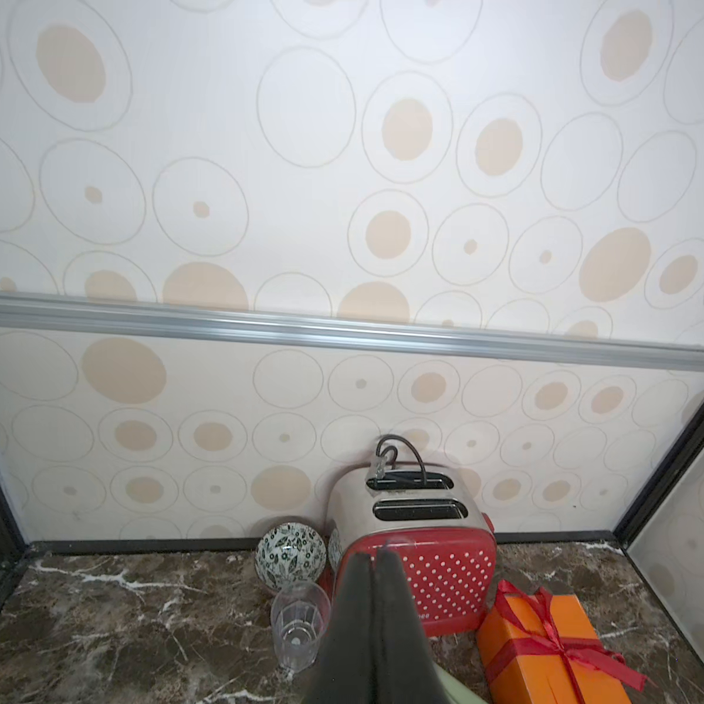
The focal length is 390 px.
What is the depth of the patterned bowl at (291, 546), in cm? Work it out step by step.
Actual size ≈ 11.6 cm
Opposite edges: (255, 563), (324, 546)
Size in pixels = √((324 − 255)² + (563 − 546)²) = 71 px
Depth = focal length × actual size ÷ size in pixels = 390 × 11.6 ÷ 71 = 63.7 cm
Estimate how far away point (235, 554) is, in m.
0.694
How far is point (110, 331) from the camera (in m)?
0.487
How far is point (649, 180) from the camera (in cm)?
50.9
